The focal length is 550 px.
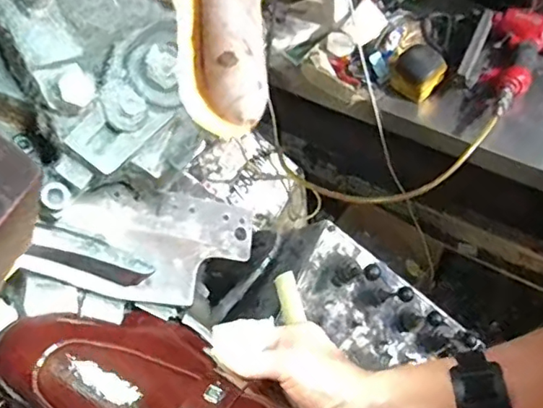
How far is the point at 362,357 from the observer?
745 mm

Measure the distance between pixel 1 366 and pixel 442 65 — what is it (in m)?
0.753

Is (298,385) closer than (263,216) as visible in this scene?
Yes

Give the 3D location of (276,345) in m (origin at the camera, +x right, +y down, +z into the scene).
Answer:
(0.004, 0.113, 0.435)

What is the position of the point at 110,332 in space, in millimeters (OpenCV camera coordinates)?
(-112, 90, 388)

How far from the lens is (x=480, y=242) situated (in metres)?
1.419

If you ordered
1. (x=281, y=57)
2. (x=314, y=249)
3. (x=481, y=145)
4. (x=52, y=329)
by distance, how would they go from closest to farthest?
(x=52, y=329)
(x=314, y=249)
(x=481, y=145)
(x=281, y=57)

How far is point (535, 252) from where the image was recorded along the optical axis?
4.218 feet

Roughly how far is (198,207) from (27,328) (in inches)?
5.91

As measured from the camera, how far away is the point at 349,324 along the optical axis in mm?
750

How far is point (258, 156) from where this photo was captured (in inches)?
40.32

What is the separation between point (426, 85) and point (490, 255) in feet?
2.372

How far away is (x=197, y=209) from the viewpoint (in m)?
0.444

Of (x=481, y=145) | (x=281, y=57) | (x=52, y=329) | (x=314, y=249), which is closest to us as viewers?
(x=52, y=329)

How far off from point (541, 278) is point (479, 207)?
257 millimetres

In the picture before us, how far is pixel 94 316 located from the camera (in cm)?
38.7

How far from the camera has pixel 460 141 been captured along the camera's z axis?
859mm

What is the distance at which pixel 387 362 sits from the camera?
0.761m

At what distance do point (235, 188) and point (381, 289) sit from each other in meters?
0.349

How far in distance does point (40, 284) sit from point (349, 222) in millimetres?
1037

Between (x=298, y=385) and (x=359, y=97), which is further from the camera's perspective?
(x=359, y=97)

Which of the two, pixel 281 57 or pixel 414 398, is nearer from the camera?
pixel 414 398

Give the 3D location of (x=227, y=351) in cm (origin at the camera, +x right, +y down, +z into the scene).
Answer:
(-3.4, 11.7, 43.3)
